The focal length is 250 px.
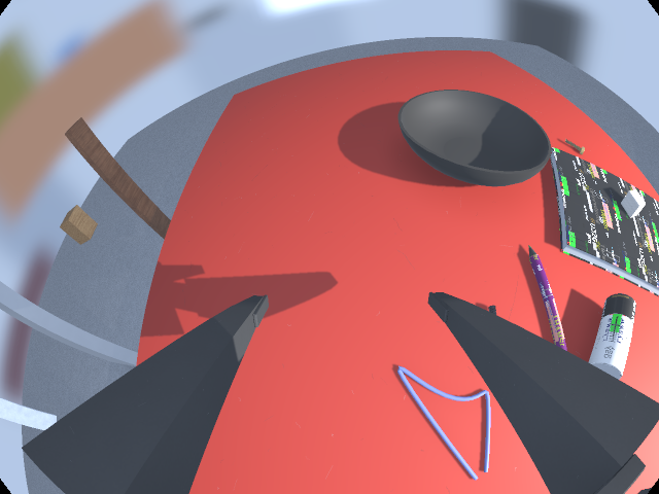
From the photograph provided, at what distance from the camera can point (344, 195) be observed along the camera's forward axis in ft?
0.806

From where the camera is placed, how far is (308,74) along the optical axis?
0.502 m

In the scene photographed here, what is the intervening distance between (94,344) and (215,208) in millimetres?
1108

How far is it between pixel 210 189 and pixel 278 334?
23.3cm

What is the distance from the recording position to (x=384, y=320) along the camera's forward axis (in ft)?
0.559

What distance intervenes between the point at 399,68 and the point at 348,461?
0.615 m

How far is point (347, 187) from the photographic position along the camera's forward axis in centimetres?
25.0

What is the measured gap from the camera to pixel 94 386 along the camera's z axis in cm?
93.6

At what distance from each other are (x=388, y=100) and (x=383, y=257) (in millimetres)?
285

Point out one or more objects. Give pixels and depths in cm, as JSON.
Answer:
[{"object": "pen", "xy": [548, 300], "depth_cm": 13.4}, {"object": "bowl", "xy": [475, 137], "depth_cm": 24.8}]

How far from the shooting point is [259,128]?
0.381 meters

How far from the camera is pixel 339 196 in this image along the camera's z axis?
246mm

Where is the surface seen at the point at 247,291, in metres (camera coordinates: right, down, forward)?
(-0.072, 0.039, 0.210)

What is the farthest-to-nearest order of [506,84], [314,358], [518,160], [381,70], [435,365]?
1. [381,70]
2. [506,84]
3. [518,160]
4. [314,358]
5. [435,365]

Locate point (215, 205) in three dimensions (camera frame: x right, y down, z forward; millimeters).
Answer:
(-143, -52, 290)

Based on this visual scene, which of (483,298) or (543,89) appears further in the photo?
(543,89)

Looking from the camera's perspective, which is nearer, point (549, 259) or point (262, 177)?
point (549, 259)

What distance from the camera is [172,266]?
0.252 m
